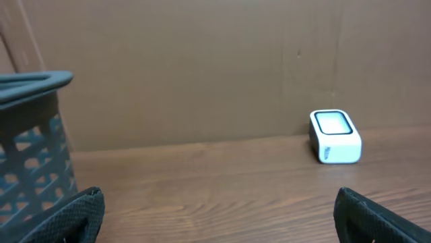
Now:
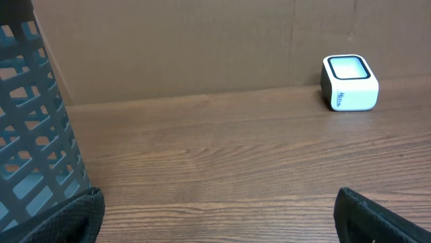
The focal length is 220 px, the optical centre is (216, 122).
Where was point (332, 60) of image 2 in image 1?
[318, 115]
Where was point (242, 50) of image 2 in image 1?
[236, 104]
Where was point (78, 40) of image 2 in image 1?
[82, 93]
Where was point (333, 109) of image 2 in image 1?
[321, 162]
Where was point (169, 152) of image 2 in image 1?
[167, 208]
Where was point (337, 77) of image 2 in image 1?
[323, 132]
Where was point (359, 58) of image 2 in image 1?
[342, 113]
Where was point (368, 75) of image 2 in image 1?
[351, 131]
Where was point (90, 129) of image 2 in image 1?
[89, 180]
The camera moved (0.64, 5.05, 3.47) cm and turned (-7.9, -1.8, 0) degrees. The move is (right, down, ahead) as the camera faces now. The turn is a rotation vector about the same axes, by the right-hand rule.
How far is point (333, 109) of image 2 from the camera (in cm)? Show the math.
Same point in image 1: (321, 162)
Lens distortion: small
With the camera's turn undone = (321, 162) rotated by (7.9, 1.8, 0) degrees = (328, 132)
Parallax in y = 132 - 109 = 23 px
Pixels from centre = 132 - 122 = 10 px
Depth = (focal length * move down - pixels from centre * move ahead) / parallax = (220 * 5.05 - 10 * 3.47) / 23 = (1111 - 34.7) / 23 = 1076.3 / 23 = 46.8 cm
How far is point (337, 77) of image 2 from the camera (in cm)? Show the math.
Same point in image 1: (323, 132)
Lens distortion: small
With the camera's turn undone = (323, 132) rotated by (7.9, 1.8, 0) degrees = (332, 102)
Parallax in y = 102 - 77 = 25 px
Pixels from centre = 102 - 122 = -20 px
Depth = (focal length * move down - pixels from centre * move ahead) / parallax = (220 * 5.05 - (-20) * 3.47) / 25 = (1111 - (-69.4)) / 25 = 1180.4 / 25 = 47.2 cm
